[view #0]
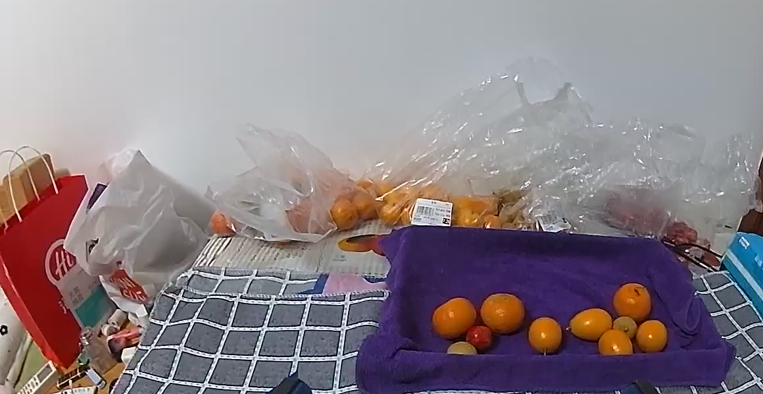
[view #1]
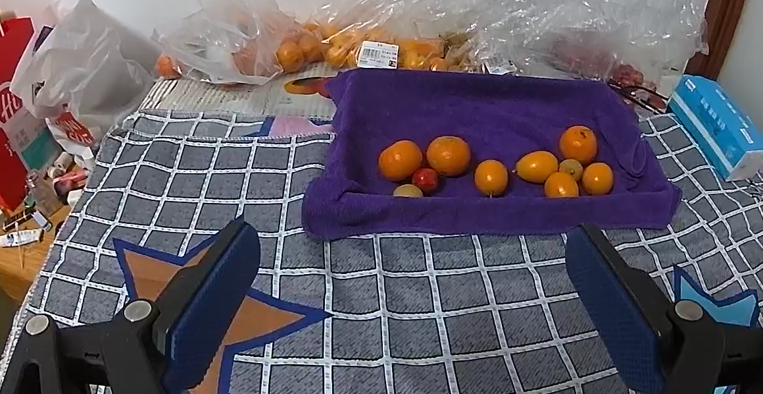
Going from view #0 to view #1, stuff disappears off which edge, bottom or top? top
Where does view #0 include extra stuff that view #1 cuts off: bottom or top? top
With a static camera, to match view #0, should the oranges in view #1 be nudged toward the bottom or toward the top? toward the bottom
